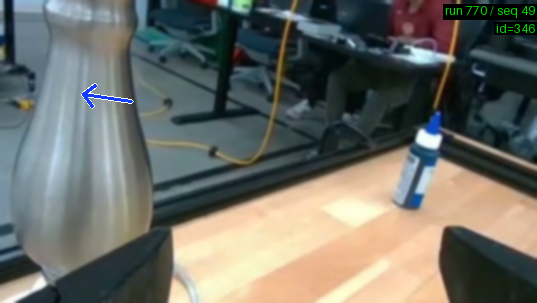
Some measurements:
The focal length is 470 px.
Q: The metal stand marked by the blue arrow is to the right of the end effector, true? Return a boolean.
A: false
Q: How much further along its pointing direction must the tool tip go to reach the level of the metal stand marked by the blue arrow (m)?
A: 0.064
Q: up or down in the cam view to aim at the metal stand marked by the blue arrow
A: up
